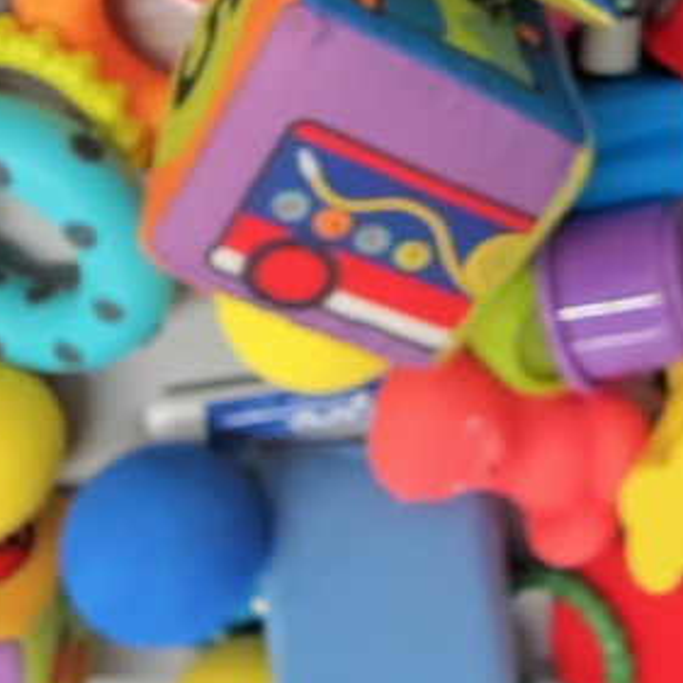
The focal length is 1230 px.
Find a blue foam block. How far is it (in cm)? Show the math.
Location: (387, 594)
Opposite edges: (270, 605), (507, 584)
Size in pixels = sqrt((507 - 270)^2 + (605 - 584)^2) = 238 px
Physical size: about 7.6 cm
Distance from the camera = focal length * physical size / size in pixels = 1230 * 7.6 / 238 = 39.3 cm
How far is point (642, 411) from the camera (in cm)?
41.6
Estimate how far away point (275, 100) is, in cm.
26.0
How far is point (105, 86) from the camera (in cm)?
35.5
